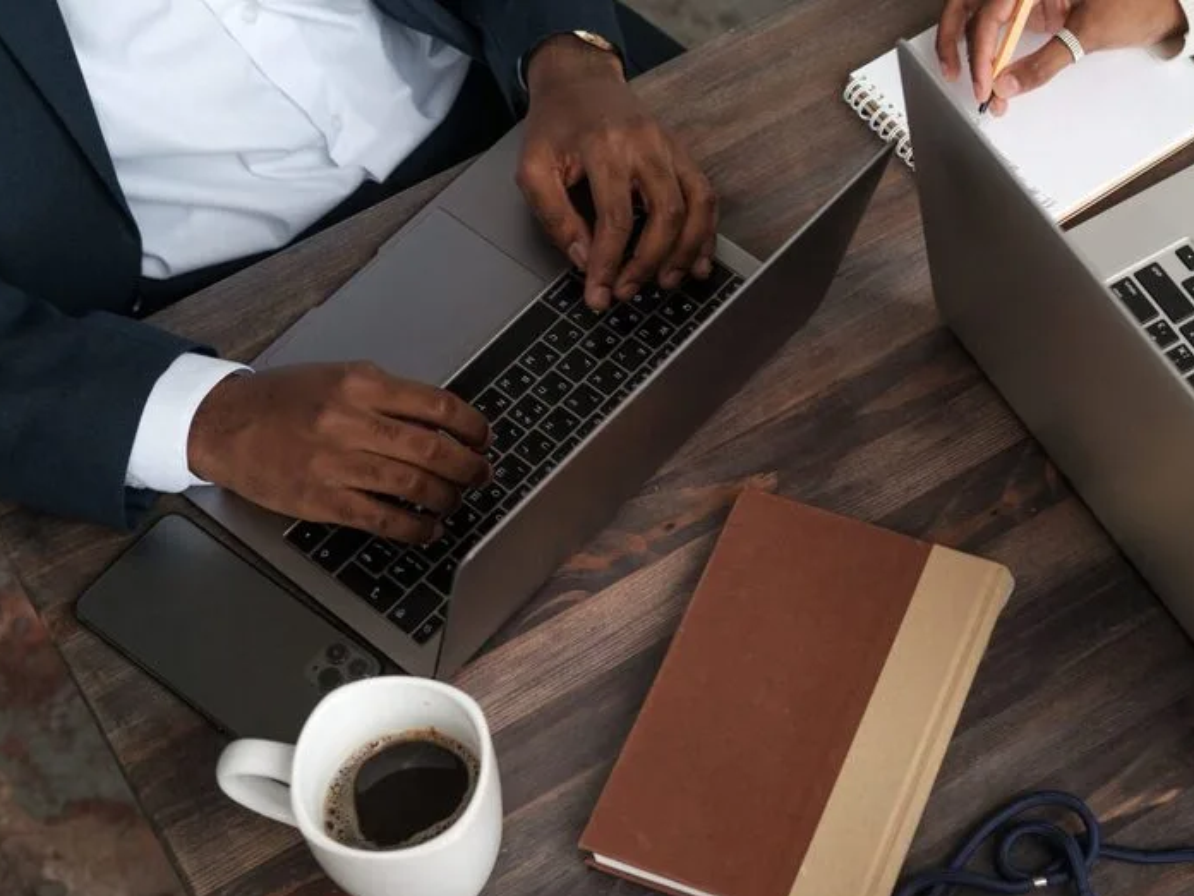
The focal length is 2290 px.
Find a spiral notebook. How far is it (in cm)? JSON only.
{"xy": [1085, 112], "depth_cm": 113.2}
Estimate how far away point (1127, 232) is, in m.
1.100
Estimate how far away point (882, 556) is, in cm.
104.3
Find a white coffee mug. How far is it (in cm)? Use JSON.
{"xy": [323, 759], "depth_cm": 95.1}
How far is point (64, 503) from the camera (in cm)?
105.6
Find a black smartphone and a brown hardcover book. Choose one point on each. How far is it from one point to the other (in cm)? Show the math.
Black smartphone: at (220, 630), depth ≈ 104.2 cm
Brown hardcover book: at (798, 721), depth ≈ 101.1 cm
Difference across the image ≈ 26.6 cm
Depth difference = 104.2 − 101.1 = 3.1 cm
Total distance = √(difference across the image² + depth difference²) = √(26.6² + 3.1²) = 26.8 cm
